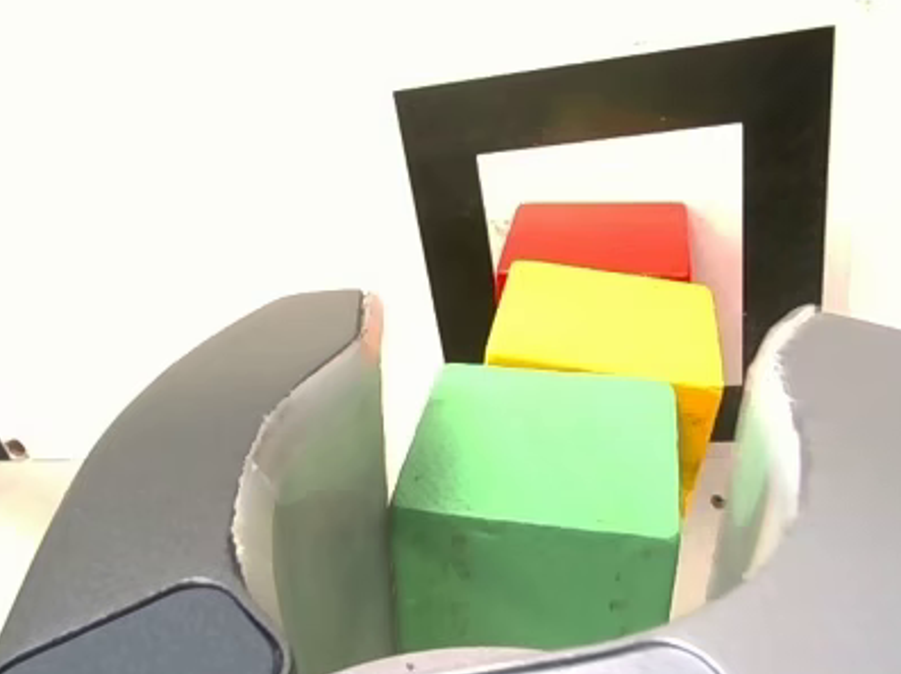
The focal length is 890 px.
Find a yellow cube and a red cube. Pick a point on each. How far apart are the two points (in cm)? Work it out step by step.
Yellow cube: pixel (563, 318), depth ≈ 16.8 cm
Red cube: pixel (638, 239), depth ≈ 20.1 cm
Offset across the image ≈ 3.2 cm
Depth offset = 20.1 - 16.8 = 3.3 cm
Straight-line distance = √(offset across the image² + depth offset²) = √(3.2² + 3.3²) = 4.6 cm
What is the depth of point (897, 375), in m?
0.083
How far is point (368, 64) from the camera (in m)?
0.215
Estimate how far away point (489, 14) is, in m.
0.201
